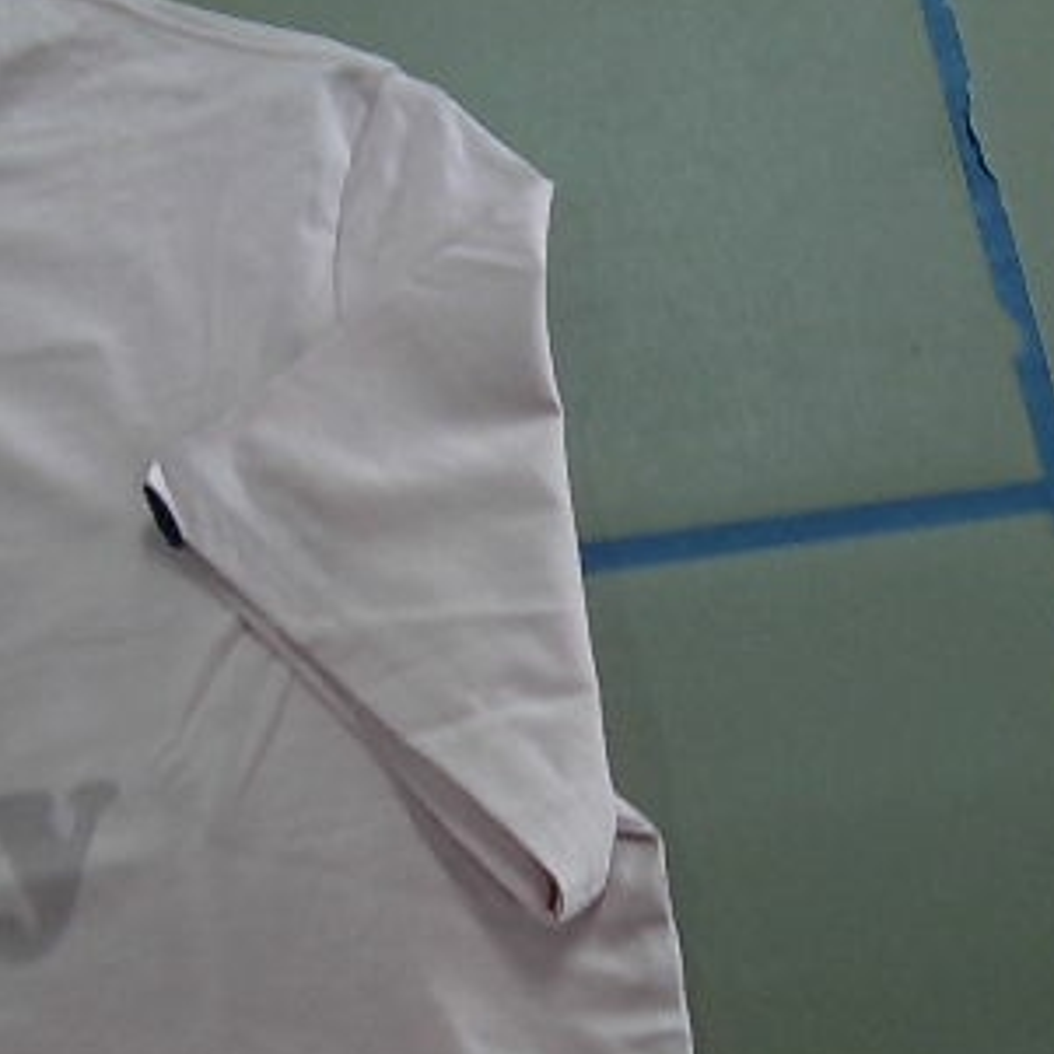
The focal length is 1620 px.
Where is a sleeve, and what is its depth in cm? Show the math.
Pixel: (379, 502)
Edges: (162, 531), (566, 487)
Apparent span = √((566 - 162)² + (531 - 487)²) = 406 px
Actual span ≈ 10.8 cm
Depth = focal length × actual span / apparent span = 1620 × 10.8 / 406 = 43.1 cm
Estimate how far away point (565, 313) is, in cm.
47.4
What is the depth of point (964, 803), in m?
0.433
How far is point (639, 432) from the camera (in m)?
0.463
